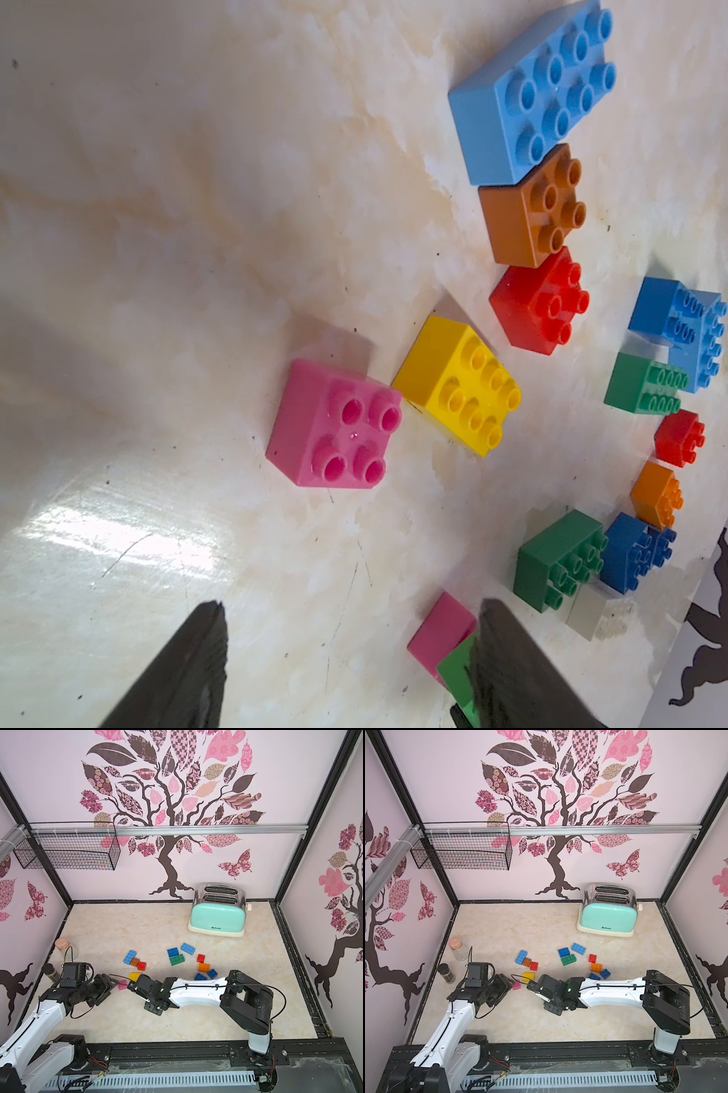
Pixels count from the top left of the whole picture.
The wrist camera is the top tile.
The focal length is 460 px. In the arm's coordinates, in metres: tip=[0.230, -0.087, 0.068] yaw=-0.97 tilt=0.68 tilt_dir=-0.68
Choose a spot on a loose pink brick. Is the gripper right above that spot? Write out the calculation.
Loose pink brick: pixel (334, 424)
Spot straight below the gripper: (231, 506)
Error right in the image ≈ 0.024 m
Error up in the image ≈ 0.026 m
Image right, in the arm's axes = (cos(yaw), sin(yaw)) = (cos(-0.97), sin(-0.97)) = (0.565, -0.825)
Image up, in the arm's axes = (-sin(yaw), cos(yaw)) = (0.825, 0.565)
Move = error right × image right + error up × image up = 0.024 × (0.565, -0.825) + 0.026 × (0.825, 0.565) = (0.035, -0.005) m
Goal = tip + move = (0.230, -0.087) + (0.035, -0.005) = (0.265, -0.092) m
Length of the move = √(0.035² + (-0.005)²) = 0.035 m
Lined up (within 0.02 m)? 0.035 ≥ 0.02, so no
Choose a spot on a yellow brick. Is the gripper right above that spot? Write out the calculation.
Yellow brick: pixel (459, 382)
Spot straight below the gripper: (231, 506)
Error right in the image ≈ 0.078 m
Error up in the image ≈ 0.027 m
Image right, in the arm's axes = (cos(yaw), sin(yaw)) = (cos(-0.97), sin(-0.97)) = (0.565, -0.825)
Image up, in the arm's axes = (-sin(yaw), cos(yaw)) = (0.825, 0.565)
Move = error right × image right + error up × image up = 0.078 × (0.565, -0.825) + 0.027 × (0.825, 0.565) = (0.066, -0.049) m
Goal = tip + move = (0.230, -0.087) + (0.066, -0.049) = (0.296, -0.136) m
Length of the move = √(0.066² + (-0.049)²) = 0.082 m
Lined up (within 0.02 m)? 0.082 ≥ 0.02, so no
